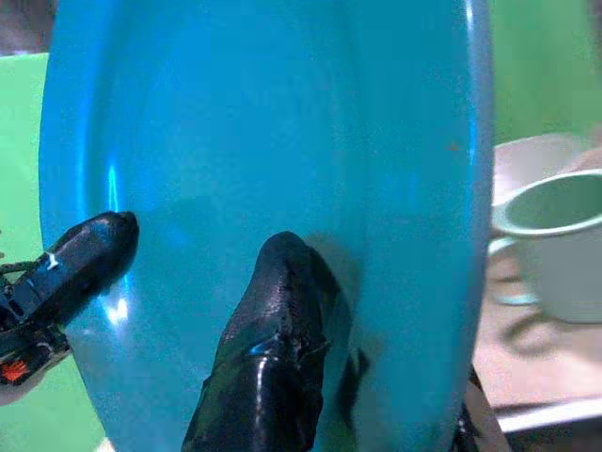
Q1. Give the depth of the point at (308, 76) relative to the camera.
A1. 10cm

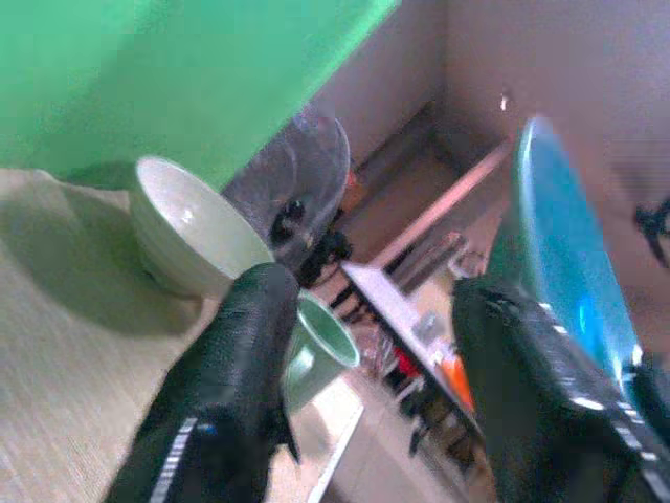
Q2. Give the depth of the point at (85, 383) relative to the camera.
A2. 23cm

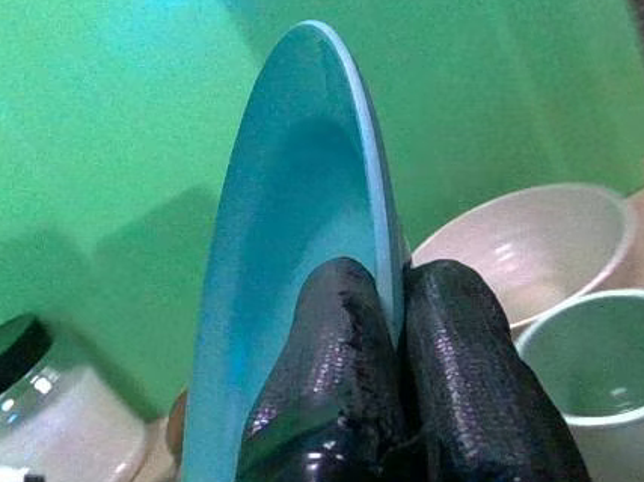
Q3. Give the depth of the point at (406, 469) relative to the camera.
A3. 6cm

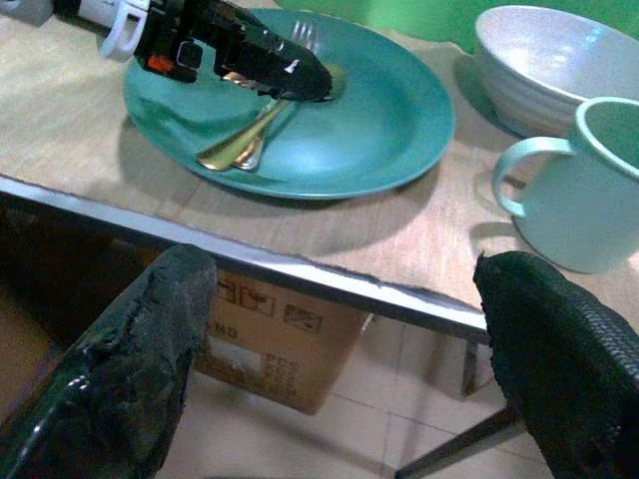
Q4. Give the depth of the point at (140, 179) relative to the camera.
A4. 25cm

